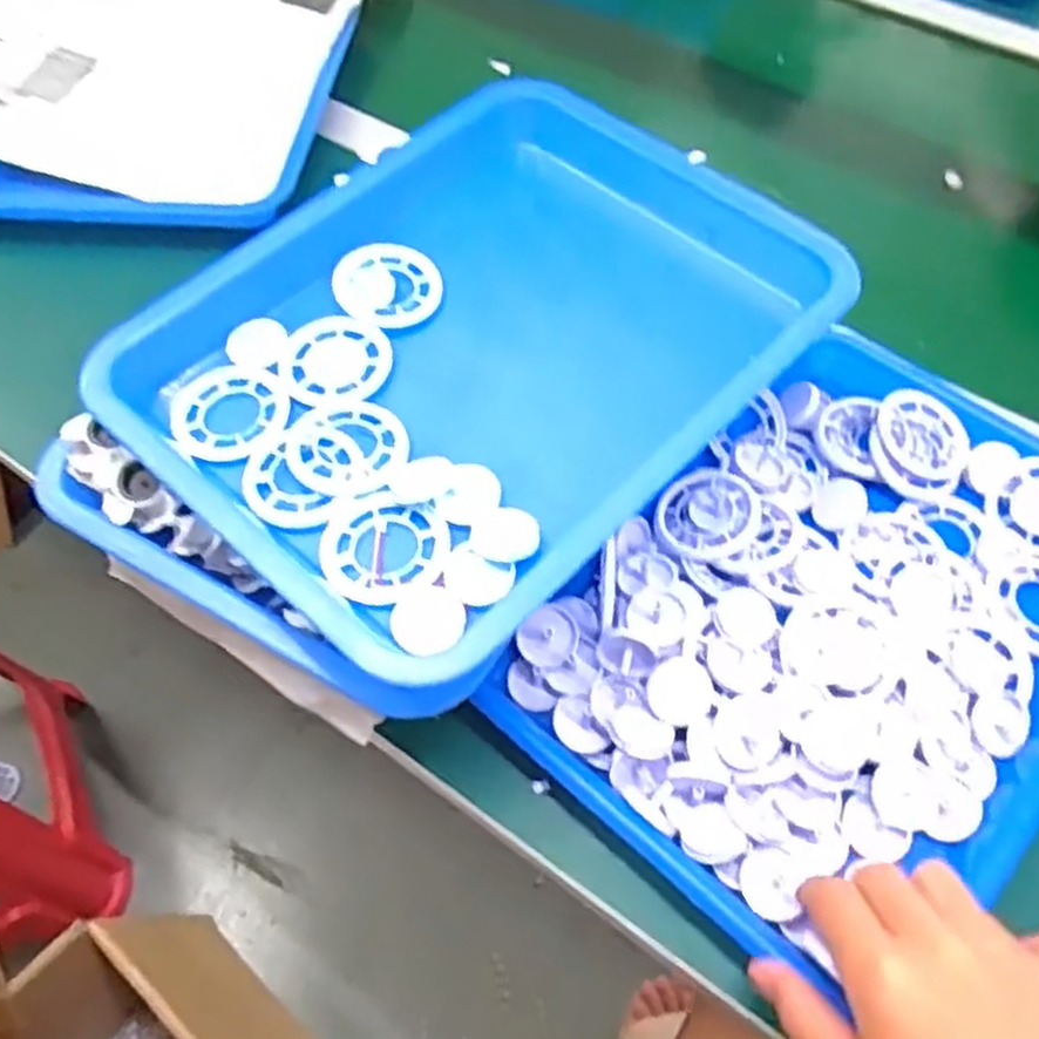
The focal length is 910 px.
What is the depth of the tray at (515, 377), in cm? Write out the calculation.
Edges: (250, 568), (682, 151)
Physical size ≈ 32.0 cm
Size in pixels = √((682 - 250)² + (568 - 151)²) = 600 px
Depth = focal length · physical size / size in pixels = 910 · 32.0 / 600 = 48.5 cm
